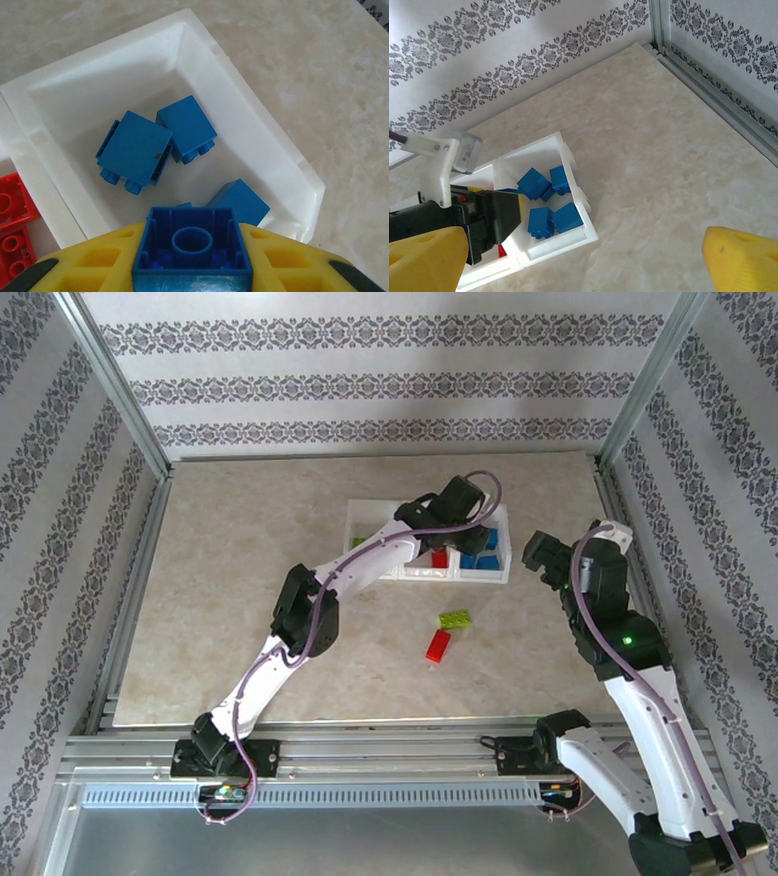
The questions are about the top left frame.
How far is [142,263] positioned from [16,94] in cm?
10.8

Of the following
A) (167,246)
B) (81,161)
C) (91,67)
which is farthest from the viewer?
(81,161)

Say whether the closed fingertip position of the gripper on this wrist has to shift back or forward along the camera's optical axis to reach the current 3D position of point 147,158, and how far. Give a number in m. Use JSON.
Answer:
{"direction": "forward", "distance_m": 0.050}

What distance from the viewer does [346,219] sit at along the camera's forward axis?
221mm

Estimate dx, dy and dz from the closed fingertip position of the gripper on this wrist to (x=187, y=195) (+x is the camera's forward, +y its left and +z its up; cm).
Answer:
(10.4, 0.3, -0.5)

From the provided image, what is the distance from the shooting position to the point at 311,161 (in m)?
0.231

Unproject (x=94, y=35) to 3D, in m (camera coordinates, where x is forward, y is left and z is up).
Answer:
(0.226, 0.092, 0.107)

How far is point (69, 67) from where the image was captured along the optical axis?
5.04 inches

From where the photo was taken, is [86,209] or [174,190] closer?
[86,209]

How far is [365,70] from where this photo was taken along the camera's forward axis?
0.276 m

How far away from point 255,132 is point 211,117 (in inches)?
1.85

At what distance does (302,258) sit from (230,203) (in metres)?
0.104

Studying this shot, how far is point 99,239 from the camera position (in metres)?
0.075

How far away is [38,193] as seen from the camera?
0.109 m

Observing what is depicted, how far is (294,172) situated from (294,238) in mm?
53

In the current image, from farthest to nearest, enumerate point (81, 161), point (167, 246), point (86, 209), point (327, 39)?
point (327, 39), point (81, 161), point (86, 209), point (167, 246)

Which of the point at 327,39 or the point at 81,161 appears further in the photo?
the point at 327,39

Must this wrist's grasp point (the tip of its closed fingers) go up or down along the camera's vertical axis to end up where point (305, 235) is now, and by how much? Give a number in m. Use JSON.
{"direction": "down", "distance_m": 0.026}

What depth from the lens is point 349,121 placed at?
25.2 centimetres

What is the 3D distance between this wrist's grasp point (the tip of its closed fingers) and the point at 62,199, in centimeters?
6.3

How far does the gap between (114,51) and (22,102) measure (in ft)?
0.181

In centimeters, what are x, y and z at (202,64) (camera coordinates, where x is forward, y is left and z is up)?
(16.0, -0.8, 5.6)

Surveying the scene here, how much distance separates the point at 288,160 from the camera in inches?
5.51

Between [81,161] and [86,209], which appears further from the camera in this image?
[81,161]

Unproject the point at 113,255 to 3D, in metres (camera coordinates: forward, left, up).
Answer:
(0.071, 0.023, -0.032)

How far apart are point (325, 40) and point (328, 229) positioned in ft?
0.696

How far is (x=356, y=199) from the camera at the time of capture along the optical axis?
0.748 feet
